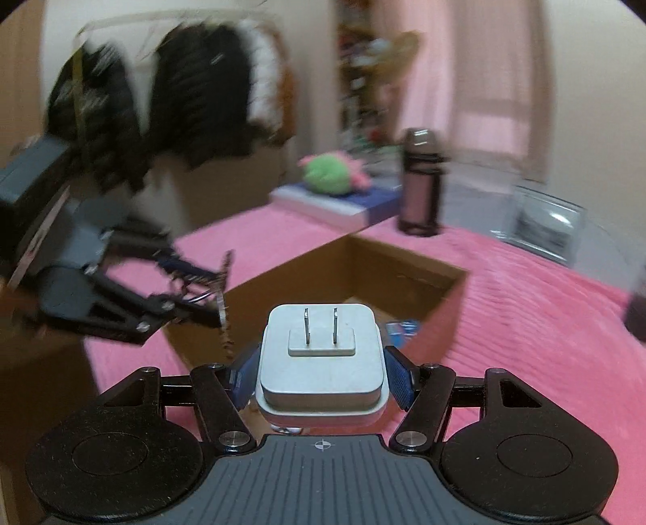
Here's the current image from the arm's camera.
Tell me how far into the scene the white two-prong power adapter located at column 321, row 364 sits, measured from the camera. Answer in cm.
=> 11 cm
Tell me how far into the scene the spot at pixel column 523, row 131 sits, measured from the camera. Answer in cm.
=> 145 cm
Tell me how far into the scene the spot at pixel column 567, row 290 sits, measured from the camera. Answer in cm.
=> 48 cm
